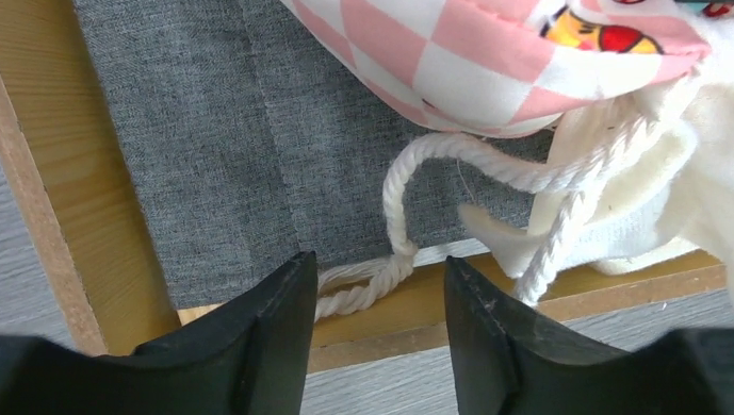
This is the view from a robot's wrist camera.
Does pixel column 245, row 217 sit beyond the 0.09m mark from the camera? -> yes
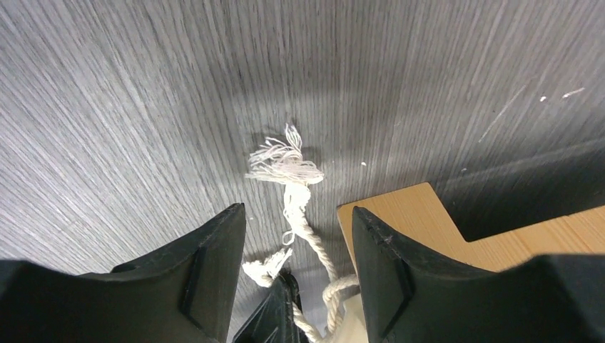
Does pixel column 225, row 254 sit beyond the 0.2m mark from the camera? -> no
